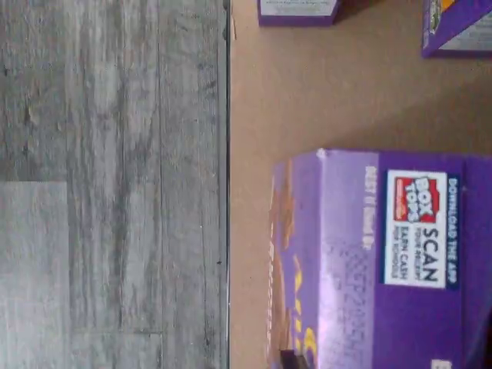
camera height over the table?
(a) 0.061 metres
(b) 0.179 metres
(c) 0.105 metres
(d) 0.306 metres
(d)
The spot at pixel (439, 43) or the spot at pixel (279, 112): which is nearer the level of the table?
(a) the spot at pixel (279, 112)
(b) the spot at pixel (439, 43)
(a)
